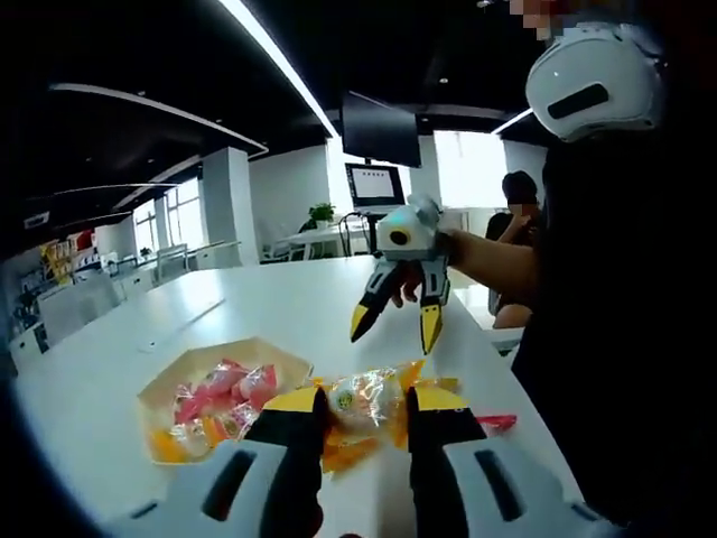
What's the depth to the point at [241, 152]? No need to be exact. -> around 11 ft
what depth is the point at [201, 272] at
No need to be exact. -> around 3 ft
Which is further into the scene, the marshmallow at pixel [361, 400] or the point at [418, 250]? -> the point at [418, 250]
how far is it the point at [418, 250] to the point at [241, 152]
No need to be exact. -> around 15 ft
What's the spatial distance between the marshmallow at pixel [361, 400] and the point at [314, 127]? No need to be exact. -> around 15 ft
